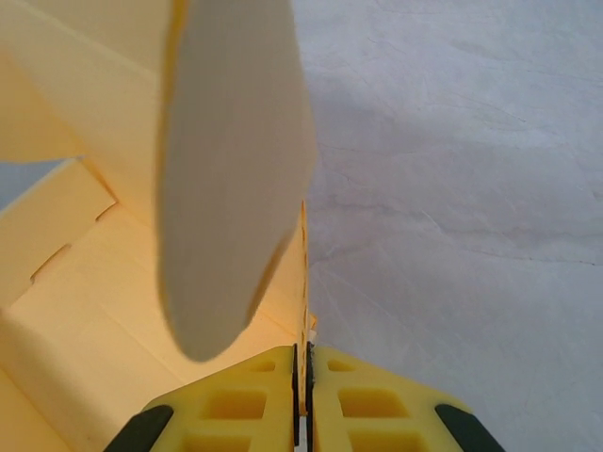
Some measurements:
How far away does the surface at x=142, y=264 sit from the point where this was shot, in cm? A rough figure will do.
Maybe 20cm.
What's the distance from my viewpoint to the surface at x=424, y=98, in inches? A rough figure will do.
Close to 10in.
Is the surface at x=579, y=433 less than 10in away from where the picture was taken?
Yes.
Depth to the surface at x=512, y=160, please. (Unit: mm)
Roughly 222mm from the viewpoint.
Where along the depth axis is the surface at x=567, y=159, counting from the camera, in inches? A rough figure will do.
Close to 9in.
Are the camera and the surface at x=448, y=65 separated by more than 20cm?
Yes.
